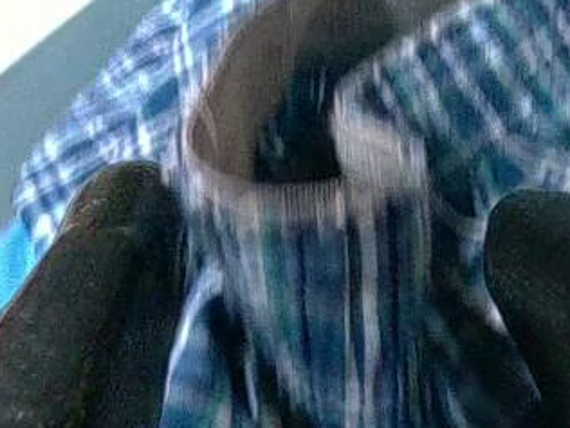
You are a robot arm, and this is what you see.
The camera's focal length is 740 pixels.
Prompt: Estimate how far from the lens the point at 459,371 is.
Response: Around 9.9 centimetres.

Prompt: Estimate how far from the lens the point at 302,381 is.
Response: Around 8.9 centimetres.

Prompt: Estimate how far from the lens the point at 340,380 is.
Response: Around 8.7 centimetres.

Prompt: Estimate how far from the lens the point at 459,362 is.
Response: Around 10.0 centimetres.

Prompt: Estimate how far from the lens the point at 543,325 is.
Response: Around 8.2 centimetres.

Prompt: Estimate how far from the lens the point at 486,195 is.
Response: Around 12.7 centimetres.

